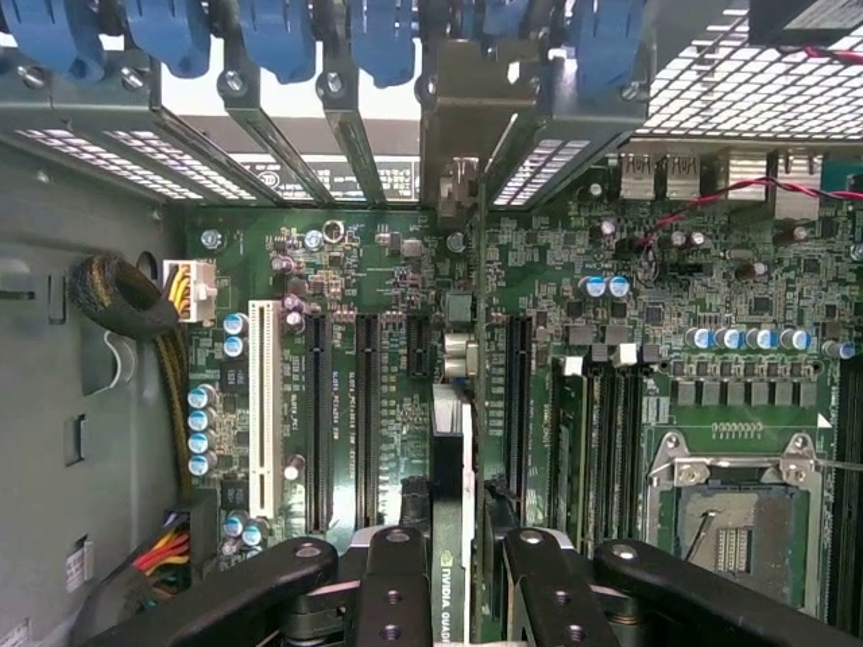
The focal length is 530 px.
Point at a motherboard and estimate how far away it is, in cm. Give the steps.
Position in the image: (651, 387)
Endpoints: (190, 378), (838, 410)
Span in pixels = sqrt((838 - 190)^2 + (410 - 378)^2) = 649 px
Real span ≈ 27.3 cm
Distance from the camera = focal length * real span / span in pixels = 530 * 27.3 / 649 = 22.3 cm
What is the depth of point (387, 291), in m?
0.219
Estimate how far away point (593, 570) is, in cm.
9.8
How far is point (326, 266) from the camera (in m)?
0.218
